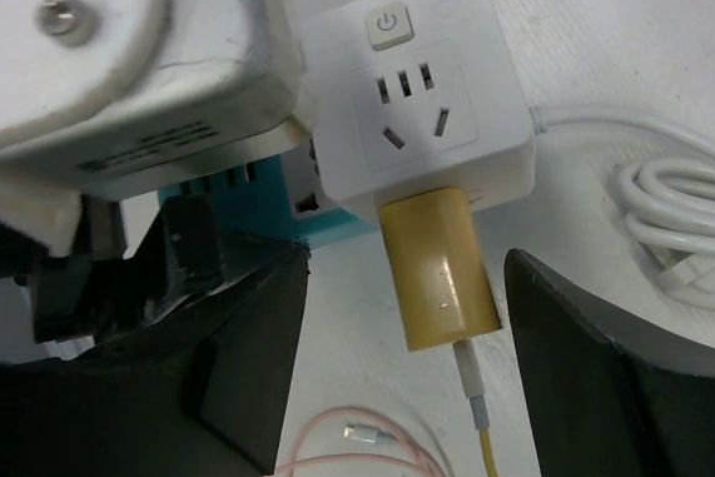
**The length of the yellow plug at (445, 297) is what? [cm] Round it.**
It measures roughly 4 cm.

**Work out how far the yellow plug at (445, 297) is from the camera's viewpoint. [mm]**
133 mm, roughly.

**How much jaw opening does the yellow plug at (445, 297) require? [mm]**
It's about 25 mm across.

